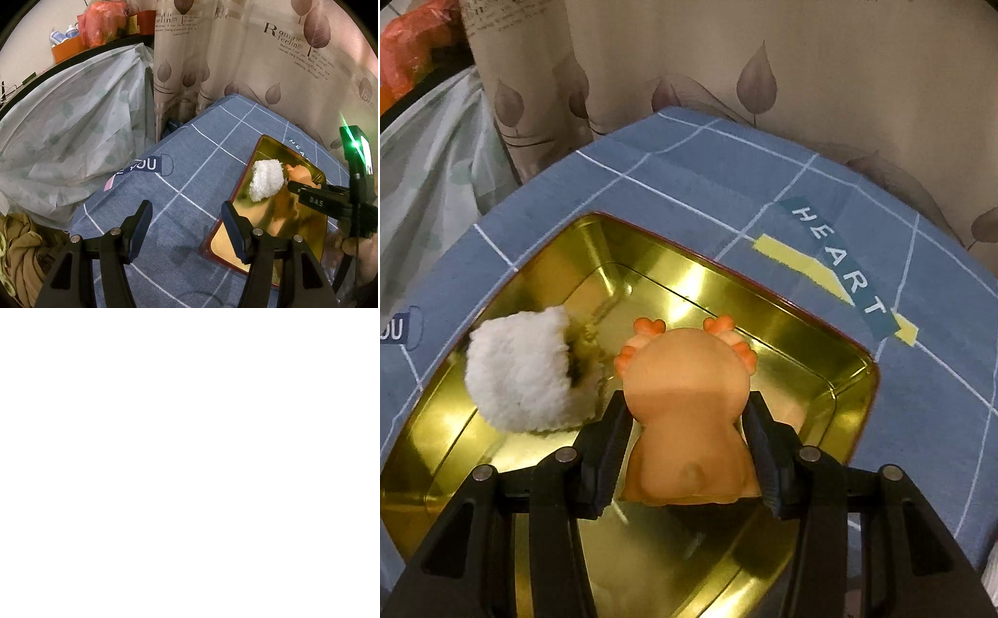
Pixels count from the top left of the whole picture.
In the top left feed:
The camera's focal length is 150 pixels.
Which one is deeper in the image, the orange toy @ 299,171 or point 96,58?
Point 96,58
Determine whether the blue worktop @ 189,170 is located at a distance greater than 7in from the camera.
Yep
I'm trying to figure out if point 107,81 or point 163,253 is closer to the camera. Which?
Point 163,253
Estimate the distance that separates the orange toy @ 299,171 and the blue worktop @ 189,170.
7.7in
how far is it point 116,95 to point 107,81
2.9in
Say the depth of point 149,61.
19.8in
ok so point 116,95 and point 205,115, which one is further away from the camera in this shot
Point 116,95
